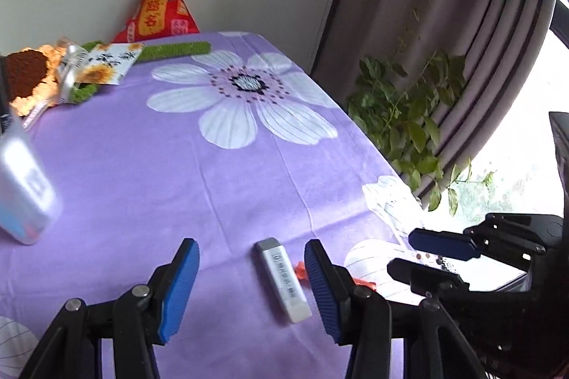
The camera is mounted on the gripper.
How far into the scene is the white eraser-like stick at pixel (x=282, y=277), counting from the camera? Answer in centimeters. 15.3 cm
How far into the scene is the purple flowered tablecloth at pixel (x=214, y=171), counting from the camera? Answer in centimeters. 20.9 cm
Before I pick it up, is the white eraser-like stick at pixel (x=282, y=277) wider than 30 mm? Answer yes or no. no
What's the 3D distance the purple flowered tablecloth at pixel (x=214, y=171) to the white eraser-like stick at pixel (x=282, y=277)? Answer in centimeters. 10.8 cm
